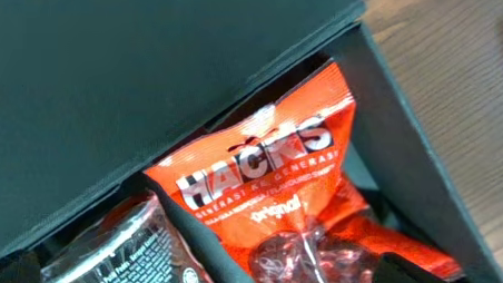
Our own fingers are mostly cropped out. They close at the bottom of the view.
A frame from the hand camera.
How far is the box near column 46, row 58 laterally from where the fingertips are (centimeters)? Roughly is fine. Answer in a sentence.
To line the gripper up with the box near column 46, row 58, it needs to move 7 cm to the left.

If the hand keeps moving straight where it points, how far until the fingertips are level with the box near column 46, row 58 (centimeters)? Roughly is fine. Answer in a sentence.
Along where the gripper points, the separation between its tips and the box near column 46, row 58 is 8 cm.

